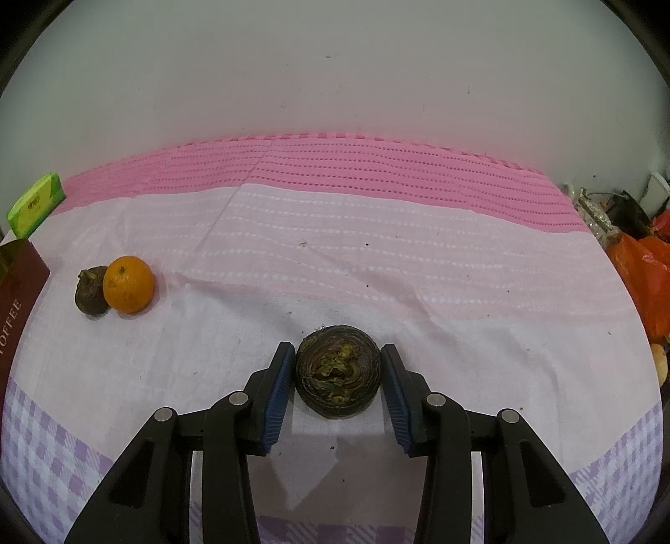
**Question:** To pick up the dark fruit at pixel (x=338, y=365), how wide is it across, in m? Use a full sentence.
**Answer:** The dark fruit at pixel (x=338, y=365) is approximately 0.036 metres in width.

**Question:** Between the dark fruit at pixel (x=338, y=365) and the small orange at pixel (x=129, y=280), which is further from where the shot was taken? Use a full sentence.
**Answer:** Of the small orange at pixel (x=129, y=280) and the dark fruit at pixel (x=338, y=365), the one sitting further away is the small orange.

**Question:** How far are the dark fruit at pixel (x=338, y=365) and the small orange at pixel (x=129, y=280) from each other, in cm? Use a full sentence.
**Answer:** Going straight from the dark fruit at pixel (x=338, y=365) to the small orange at pixel (x=129, y=280) covers 13.1 centimetres.

